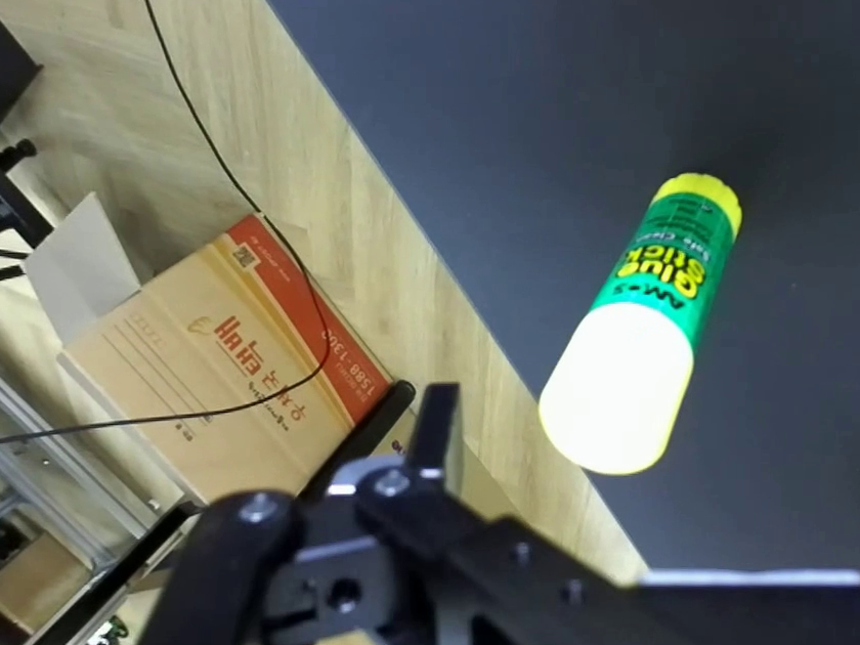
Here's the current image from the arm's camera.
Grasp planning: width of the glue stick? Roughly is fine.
3 cm

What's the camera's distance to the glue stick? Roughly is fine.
17 cm

